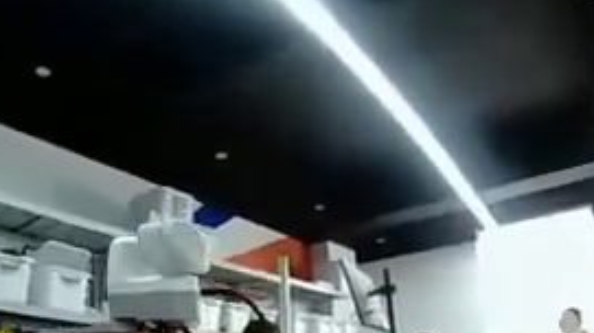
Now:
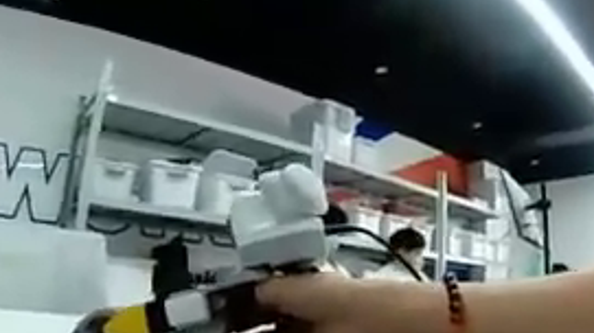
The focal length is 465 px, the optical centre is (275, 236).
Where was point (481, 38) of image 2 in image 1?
[323, 120]
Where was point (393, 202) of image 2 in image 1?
[234, 289]
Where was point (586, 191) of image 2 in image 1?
[433, 267]
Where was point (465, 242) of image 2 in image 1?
[311, 325]
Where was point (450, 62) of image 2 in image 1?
[291, 145]
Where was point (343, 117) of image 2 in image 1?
[180, 204]
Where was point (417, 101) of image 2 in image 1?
[257, 185]
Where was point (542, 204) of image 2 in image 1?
[386, 290]
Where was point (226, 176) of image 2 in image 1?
[59, 268]
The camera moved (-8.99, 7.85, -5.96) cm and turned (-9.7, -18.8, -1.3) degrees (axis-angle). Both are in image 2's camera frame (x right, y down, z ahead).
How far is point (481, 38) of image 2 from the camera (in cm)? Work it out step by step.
Match in image 1: (323, 120)
Lens distortion: too large to triangulate
Depth ~ 299.3 cm
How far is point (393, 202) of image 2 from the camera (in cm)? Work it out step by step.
Match in image 1: (234, 289)
Lens distortion: small
Without the rotation = (234, 289) rotated by (9.7, 18.8, 1.3) degrees = (389, 210)
Shift in y = 210 - 202 = 8 px, too small to triangulate
Depth ~ 419.5 cm
